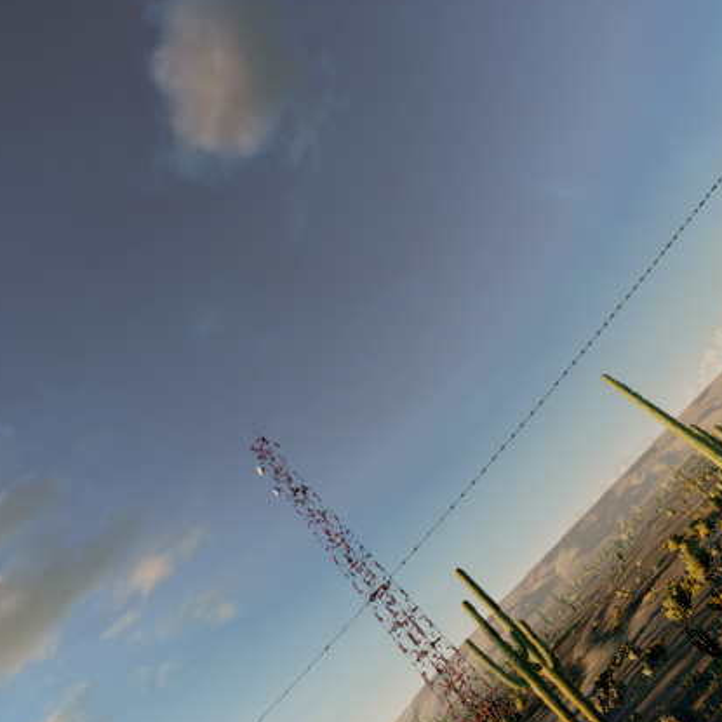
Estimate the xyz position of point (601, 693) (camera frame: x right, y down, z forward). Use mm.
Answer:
(14942, 20619, 36017)

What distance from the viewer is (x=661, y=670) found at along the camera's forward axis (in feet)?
96.7

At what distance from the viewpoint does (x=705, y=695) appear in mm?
20924

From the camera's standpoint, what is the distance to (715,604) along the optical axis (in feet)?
92.5

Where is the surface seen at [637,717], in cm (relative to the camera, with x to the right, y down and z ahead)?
(1202, 1545, 2521)

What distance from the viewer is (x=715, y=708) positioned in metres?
19.1

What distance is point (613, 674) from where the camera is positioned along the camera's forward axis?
140 ft

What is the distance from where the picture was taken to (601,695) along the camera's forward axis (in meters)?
36.0

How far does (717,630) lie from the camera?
25.3 m

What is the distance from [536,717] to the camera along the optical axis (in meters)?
65.1

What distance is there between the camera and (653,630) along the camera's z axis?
43054 mm
